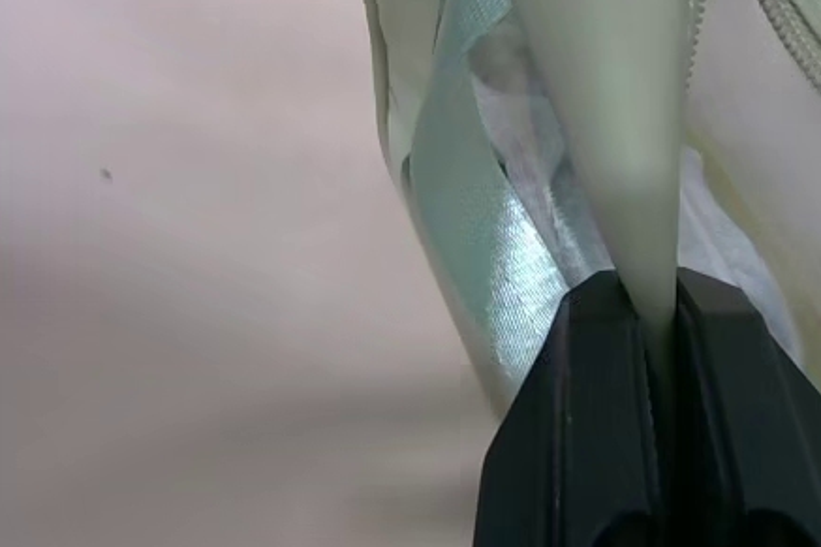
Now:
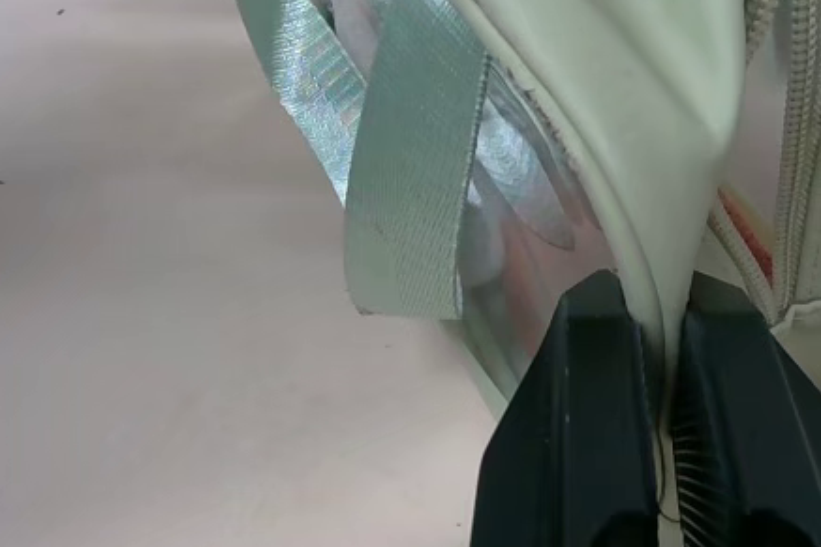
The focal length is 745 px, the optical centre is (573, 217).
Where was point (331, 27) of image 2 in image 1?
hidden
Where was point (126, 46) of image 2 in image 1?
[262, 23]
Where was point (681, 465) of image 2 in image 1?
on the gripper
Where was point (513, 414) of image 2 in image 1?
on the gripper
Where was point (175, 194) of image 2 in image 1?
[290, 275]
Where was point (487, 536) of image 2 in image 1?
on the gripper
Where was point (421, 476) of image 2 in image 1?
out of view
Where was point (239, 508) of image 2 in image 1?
out of view
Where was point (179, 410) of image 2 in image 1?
out of view
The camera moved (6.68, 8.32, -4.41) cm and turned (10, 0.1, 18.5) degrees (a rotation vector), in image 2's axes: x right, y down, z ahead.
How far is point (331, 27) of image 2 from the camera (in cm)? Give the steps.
Match in image 1: hidden, so can't triangulate
Depth by eye ≈ 17.5 cm
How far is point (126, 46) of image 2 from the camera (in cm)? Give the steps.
Match in image 1: (262, 23)
Lens distortion: small
Without the rotation = (262, 23) rotated by (-10, -0.1, -18.5) degrees = (242, 261)
Disparity in y = 261 - 46 = 215 px
Pixels from centre = 261 - 217 = 44 px
Depth = (focal length × move down - pixels from centre × move ahead) / disparity = (745 × 8.32 - 44 × (-4.41)) / 215 = (6198.4 - (-194.04)) / 215 = 6392.44 / 215 = 29.7 cm
